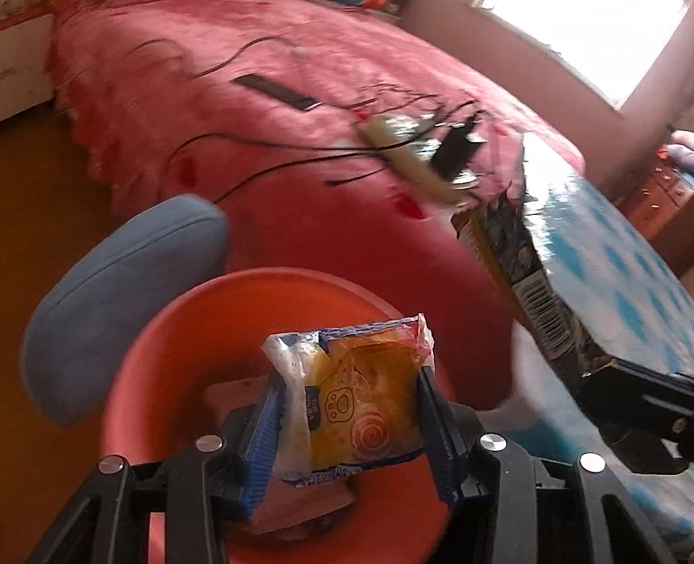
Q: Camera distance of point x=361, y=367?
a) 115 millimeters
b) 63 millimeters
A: a
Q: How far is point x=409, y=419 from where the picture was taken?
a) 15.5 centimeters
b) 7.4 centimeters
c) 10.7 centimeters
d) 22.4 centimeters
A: c
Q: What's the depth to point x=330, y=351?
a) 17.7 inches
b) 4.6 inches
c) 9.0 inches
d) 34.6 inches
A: b
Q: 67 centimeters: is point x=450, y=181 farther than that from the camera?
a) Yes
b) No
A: b
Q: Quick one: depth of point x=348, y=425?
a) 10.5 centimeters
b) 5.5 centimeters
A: a
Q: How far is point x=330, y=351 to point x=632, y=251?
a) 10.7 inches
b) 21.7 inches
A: b
